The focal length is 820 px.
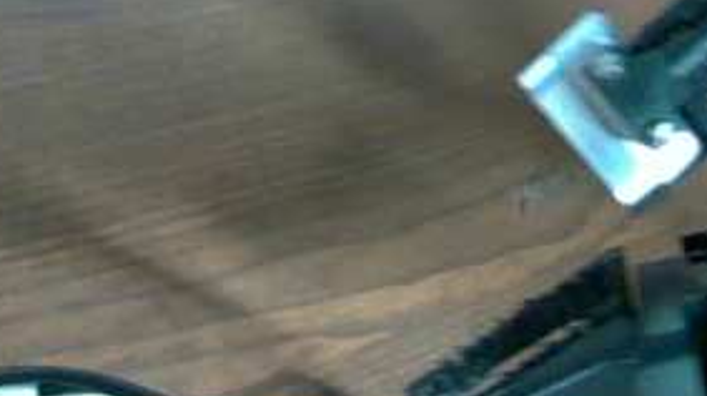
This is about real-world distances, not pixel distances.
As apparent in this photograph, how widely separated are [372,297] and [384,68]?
0.13 m

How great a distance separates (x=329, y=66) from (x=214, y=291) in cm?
13.6

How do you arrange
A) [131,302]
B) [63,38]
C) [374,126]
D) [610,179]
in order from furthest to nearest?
[374,126]
[63,38]
[131,302]
[610,179]

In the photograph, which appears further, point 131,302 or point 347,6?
point 347,6

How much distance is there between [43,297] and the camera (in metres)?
0.34

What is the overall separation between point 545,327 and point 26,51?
0.27 metres

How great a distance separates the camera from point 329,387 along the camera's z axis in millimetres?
373

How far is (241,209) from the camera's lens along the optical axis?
0.39 meters

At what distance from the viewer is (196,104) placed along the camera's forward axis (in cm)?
39.9

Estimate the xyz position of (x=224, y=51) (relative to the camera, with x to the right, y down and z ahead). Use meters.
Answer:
(-0.063, -0.071, 0.414)

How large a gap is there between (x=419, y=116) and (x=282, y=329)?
140mm

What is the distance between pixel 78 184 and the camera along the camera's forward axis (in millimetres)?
367

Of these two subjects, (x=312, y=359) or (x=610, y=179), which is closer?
(x=610, y=179)

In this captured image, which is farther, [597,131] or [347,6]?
[347,6]

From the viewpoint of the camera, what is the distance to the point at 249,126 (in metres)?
0.41

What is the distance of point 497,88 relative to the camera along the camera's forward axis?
0.47 m

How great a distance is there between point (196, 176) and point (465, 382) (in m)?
0.19

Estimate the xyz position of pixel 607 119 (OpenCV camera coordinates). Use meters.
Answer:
(0.054, -0.017, 0.172)

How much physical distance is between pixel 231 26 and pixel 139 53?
1.94 inches

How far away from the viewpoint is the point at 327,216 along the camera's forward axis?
40.2 centimetres

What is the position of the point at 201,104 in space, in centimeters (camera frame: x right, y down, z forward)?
(-7.1, -4.4, 40.0)

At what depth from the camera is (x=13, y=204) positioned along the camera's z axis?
1.165 ft

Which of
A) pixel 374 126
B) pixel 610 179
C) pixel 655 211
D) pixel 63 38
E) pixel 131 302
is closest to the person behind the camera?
pixel 610 179
